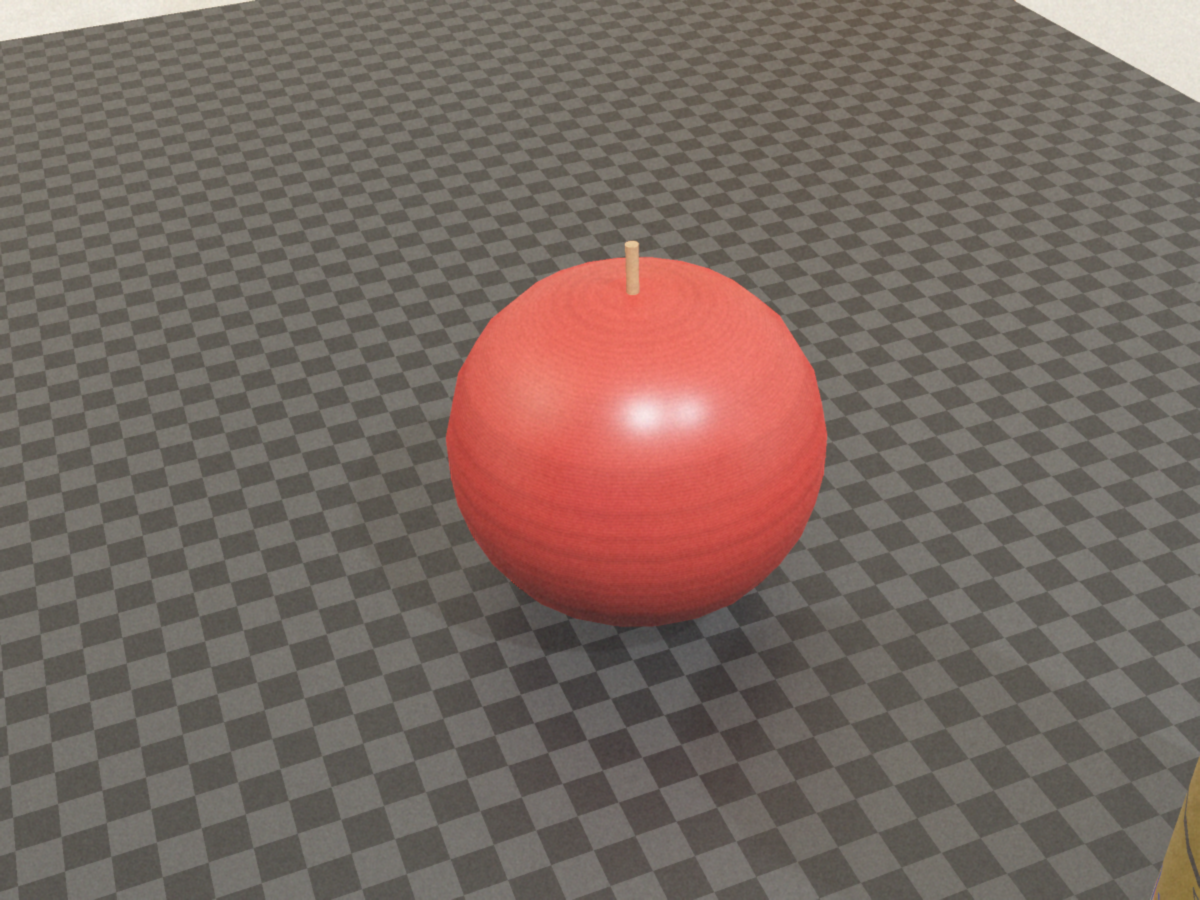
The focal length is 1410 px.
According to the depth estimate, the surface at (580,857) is 10 in from the camera.
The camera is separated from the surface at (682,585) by 10 in.
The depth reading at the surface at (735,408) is 10 in.
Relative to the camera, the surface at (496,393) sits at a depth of 10 in.
